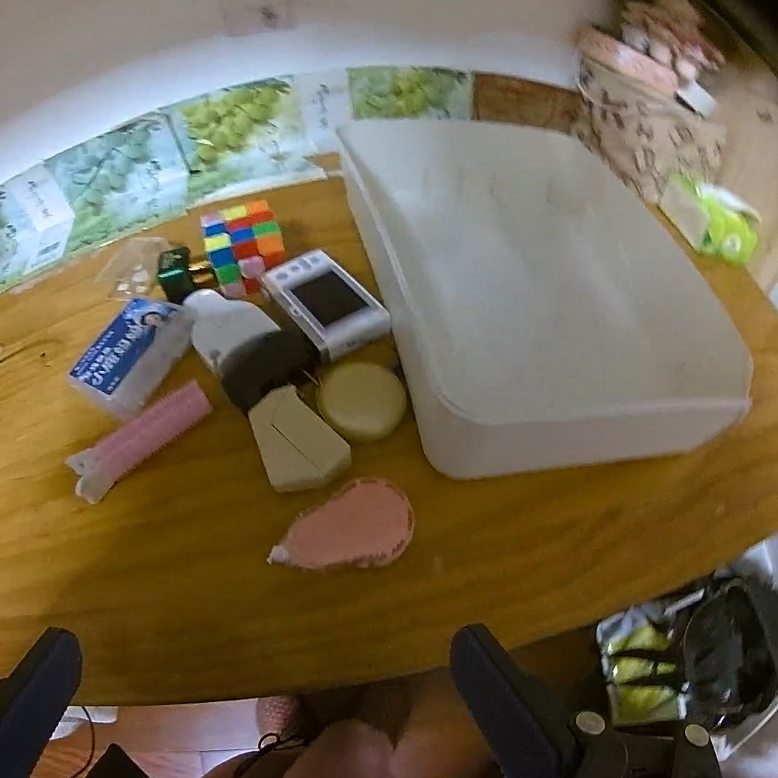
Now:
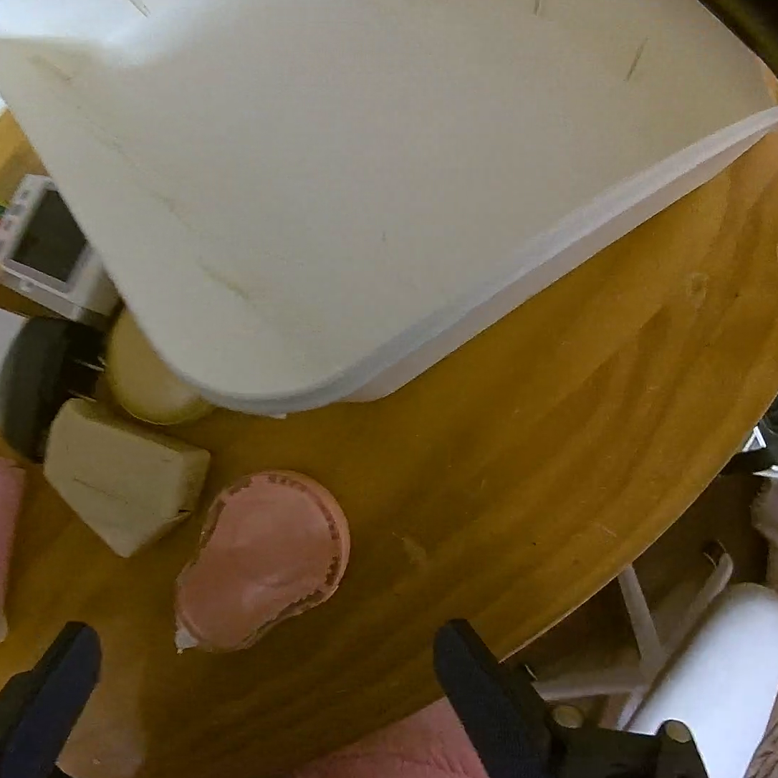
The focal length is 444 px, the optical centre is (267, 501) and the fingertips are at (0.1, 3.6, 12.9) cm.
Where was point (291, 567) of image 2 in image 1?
[376, 535]
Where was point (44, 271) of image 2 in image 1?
[310, 311]
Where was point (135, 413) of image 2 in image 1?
[326, 415]
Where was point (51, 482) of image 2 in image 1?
[250, 421]
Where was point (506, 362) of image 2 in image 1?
[524, 494]
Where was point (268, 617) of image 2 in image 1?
[346, 559]
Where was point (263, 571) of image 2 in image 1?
[359, 530]
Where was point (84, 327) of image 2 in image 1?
[318, 356]
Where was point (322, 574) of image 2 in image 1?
[391, 547]
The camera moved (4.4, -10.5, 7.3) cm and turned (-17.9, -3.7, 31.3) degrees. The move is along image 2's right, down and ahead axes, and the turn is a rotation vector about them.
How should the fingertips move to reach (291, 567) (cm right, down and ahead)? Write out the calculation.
Same point in image 1: (376, 535)
Lens distortion: small
With the camera's turn undone = (376, 535) rotated by (17.9, 3.7, -31.3) degrees = (375, 326)
Shift in y = 326 - 567 = -241 px
Pixels from centre = 326 - 501 = -175 px
Depth = (focal length * move down - pixels from centre * move ahead) / shift = (444 * (-10.5) - (-175) * 7.3) / (-241) = (-4662 - (-1277.5)) / (-241) = -3384.5 / (-241) = 14.0 cm
Right of the camera = (x - centre x) * depth / focal length = (291 - 267) * 14.0 / 444 = 0.8 cm
Down from the camera = (y - centre y) * depth / focal length = (567 - 501) * 14.0 / 444 = 2.1 cm
From the fingertips = (right, down, depth) - fingertips = (0.8, 2.1, 14.0) - (0.1, 3.6, 12.9) = (0.7, -1.5, 1.1) cm
Between the fingers? maybe
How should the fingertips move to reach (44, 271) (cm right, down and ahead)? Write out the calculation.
Same point in image 1: (310, 311)
Lens distortion: too large to triangulate
Estimated depth ~ 14.7 cm
Right of the camera ~ -9.2 cm
Down from the camera ~ -9.5 cm
From the fingertips = (right, down, depth) - fingertips = (-9.2, -9.5, 14.7) - (0.1, 3.6, 12.9) = (-9.3, -13.1, 1.8) cm
Between the fingers? no
